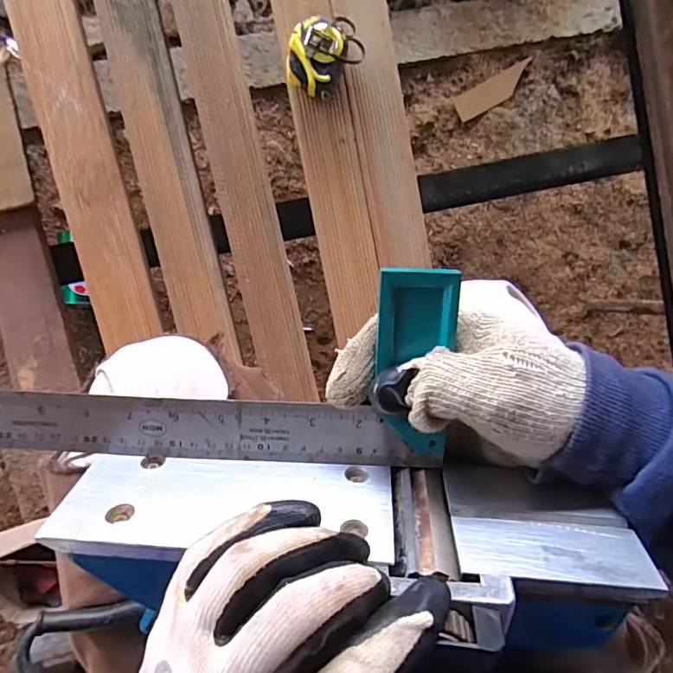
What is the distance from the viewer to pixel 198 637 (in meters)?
0.177

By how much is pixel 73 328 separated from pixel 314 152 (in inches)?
16.25

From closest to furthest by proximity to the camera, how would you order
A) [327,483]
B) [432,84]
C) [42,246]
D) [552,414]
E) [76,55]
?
[552,414], [327,483], [76,55], [42,246], [432,84]

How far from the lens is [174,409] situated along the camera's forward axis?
274mm

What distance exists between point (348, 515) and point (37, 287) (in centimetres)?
61.1

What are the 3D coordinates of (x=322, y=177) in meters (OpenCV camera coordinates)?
(-0.018, -0.205, 0.639)

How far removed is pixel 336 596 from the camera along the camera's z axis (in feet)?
0.564

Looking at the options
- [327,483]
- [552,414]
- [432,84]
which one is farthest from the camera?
[432,84]

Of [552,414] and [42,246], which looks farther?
[42,246]

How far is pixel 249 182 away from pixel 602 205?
1.543m

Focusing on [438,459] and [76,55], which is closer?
[438,459]

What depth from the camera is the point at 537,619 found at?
0.225 m

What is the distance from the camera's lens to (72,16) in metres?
0.592

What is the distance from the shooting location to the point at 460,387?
0.232 meters

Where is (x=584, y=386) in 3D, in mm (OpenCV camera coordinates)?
(121, 24, 241)

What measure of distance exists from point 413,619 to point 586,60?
6.697ft

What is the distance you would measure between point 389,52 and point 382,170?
0.493 feet

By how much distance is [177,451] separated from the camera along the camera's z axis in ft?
0.922

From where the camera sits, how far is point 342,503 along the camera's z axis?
252mm

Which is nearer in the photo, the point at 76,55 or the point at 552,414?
the point at 552,414

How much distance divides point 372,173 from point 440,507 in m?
0.493

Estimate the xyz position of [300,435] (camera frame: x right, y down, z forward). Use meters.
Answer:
(-0.020, 0.055, 0.276)

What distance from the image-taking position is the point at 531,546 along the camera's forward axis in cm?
23.2
